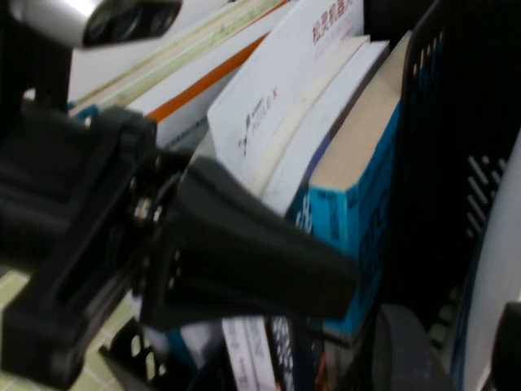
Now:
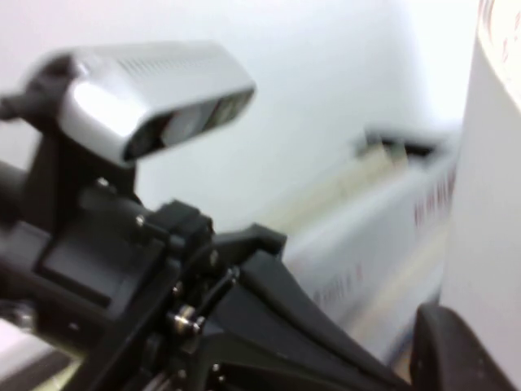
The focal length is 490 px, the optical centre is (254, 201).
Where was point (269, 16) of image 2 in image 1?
out of view
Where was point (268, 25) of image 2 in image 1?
out of view
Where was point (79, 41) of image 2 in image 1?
out of view
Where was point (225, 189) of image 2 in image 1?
[90, 67]
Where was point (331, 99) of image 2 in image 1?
out of view
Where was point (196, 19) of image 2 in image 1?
out of view
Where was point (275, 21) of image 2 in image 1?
out of view
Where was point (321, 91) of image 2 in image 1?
out of view
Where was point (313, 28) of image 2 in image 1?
out of view
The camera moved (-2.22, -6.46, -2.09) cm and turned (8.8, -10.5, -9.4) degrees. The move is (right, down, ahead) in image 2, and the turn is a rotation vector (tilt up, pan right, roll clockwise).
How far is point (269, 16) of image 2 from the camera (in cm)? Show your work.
Match in image 1: out of view, so can't triangulate
Depth ≈ 57.9 cm
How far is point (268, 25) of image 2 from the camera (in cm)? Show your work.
Match in image 1: out of view, so can't triangulate
Depth ≈ 58.1 cm
